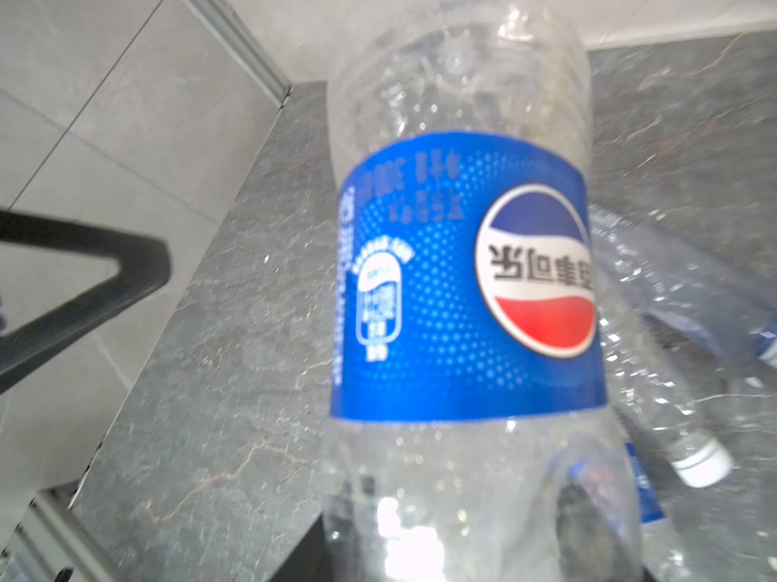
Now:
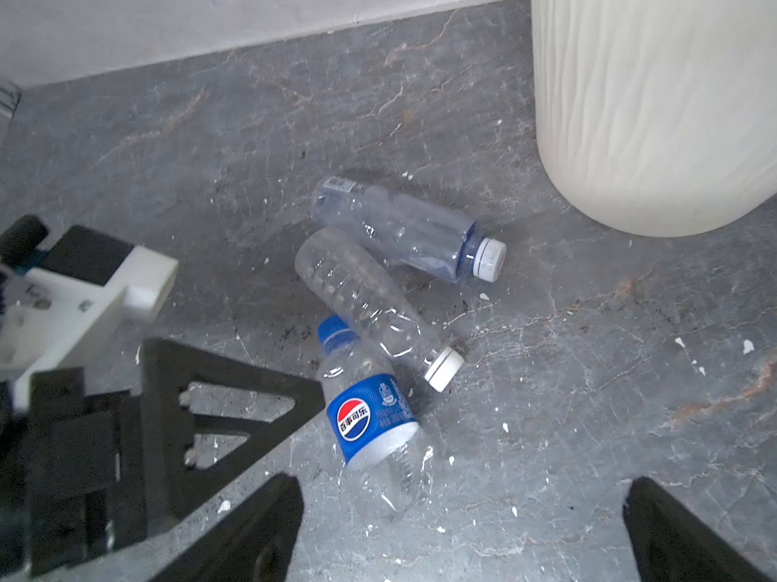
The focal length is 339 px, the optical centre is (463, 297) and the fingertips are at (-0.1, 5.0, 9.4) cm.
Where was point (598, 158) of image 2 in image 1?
out of view
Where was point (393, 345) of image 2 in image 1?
[653, 416]
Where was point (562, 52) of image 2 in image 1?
out of view
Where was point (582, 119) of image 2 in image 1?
out of view
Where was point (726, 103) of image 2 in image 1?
out of view
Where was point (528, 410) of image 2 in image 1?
out of view
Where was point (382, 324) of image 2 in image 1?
[643, 388]
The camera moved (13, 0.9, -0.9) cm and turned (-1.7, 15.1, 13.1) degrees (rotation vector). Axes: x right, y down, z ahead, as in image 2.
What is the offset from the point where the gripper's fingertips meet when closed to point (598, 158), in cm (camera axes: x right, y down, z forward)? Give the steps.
Same point in image 1: out of view, so can't triangulate
Depth ≈ 23.2 cm
Right of the camera ≈ 9.3 cm
Down from the camera ≈ -8.9 cm
Offset = (right, down, depth) − fingertips = (9.3, -8.9, 23.2) − (-0.1, 5.0, 9.4) = (9.4, -13.9, 13.8) cm
Would the fingertips close on that exact spot? no
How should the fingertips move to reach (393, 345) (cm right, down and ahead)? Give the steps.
Same point in image 1: (653, 416)
Lens distortion: small
Corrected for the turn = (653, 416) rotated by (1.7, -15.1, -13.1) degrees = (566, 362)
Parallax in x = 566 − 393 = 173 px
Pixels from centre = 566 − 463 = 103 px
Depth = (focal length × move right − pixels from centre × move ahead) ÷ parallax = (339 × 13 − 103 × (-0.9)) ÷ 173 = (4407 − (-92.7)) ÷ 173 = 4499.7 ÷ 173 = 26.0 cm
Right of the camera ≈ -5.3 cm
Down from the camera ≈ 3.4 cm
Offset = (right, down, depth) − fingertips = (-5.3, 3.4, 26.0) − (-0.1, 5.0, 9.4) = (-5.2, -1.6, 16.6) cm
Would the fingertips close on that exact spot? no
